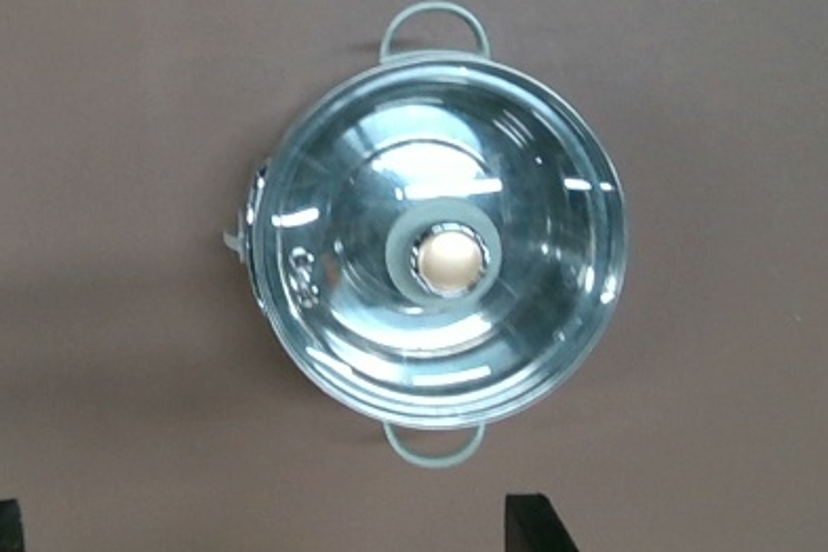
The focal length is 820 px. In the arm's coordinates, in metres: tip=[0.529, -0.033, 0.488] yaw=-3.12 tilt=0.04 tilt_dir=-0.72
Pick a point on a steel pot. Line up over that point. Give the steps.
Steel pot: pixel (428, 241)
Where the gripper would land: (317, 249)
Gap right in the picture ≈ 0.066 m
Gap up in the picture ≈ 0.017 m
Picture right, in the arm's axes = (cos(yaw), sin(yaw)) = (cos(-3.12), sin(-3.12)) = (-1.000, -0.022)
Picture up, in the arm's axes = (-sin(yaw), cos(yaw)) = (0.022, -1.000)
Move = gap right · picture right + gap up · picture up = 0.066 · (-1.000, -0.022) + 0.017 · (0.022, -1.000) = (-0.066, -0.018) m
Goal = tip + move = (0.529, -0.033) + (-0.066, -0.018) = (0.463, -0.051) m
Distance to move = √((-0.066)² + (-0.018)²) = 0.068 m
Lined up before moving (within 0.02 m)? 0.068 ≥ 0.02, so no
